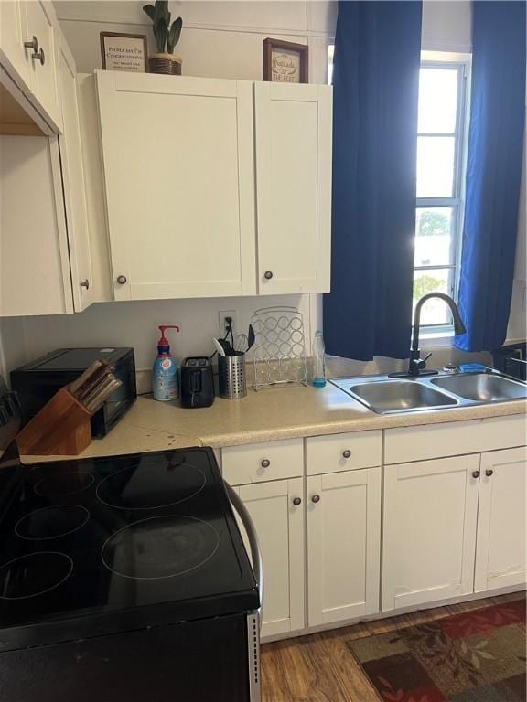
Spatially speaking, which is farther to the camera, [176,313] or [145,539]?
[176,313]

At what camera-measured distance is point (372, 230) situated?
222cm

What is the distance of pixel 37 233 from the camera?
1467 mm

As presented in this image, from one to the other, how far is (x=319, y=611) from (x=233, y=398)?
0.89 metres

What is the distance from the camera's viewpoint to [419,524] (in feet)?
6.46

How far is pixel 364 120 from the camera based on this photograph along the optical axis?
85.1 inches

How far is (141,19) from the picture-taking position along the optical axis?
1981mm

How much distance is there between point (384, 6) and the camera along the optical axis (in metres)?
2.13

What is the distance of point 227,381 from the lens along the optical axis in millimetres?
2086

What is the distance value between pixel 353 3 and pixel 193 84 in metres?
0.88

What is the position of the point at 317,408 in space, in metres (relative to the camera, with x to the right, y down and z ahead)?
(0.21, 0.22, 1.96)

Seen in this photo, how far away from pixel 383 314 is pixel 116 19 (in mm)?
1653

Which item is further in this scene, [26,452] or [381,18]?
[381,18]

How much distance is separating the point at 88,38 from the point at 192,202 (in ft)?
2.62

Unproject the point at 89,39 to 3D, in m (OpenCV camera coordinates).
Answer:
(-0.67, -1.21, 1.94)

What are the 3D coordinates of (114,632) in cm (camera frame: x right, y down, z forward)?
(-26, 50, 88)

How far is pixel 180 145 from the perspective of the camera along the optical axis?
1.77 meters

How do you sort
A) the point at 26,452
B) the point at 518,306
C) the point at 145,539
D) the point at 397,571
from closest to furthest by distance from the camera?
the point at 145,539 < the point at 26,452 < the point at 397,571 < the point at 518,306

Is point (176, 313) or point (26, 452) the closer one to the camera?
point (26, 452)

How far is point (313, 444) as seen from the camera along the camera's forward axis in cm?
180

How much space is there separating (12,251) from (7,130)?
0.33 meters

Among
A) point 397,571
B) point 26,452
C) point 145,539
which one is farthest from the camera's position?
point 397,571

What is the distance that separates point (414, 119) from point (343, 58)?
16.1 inches
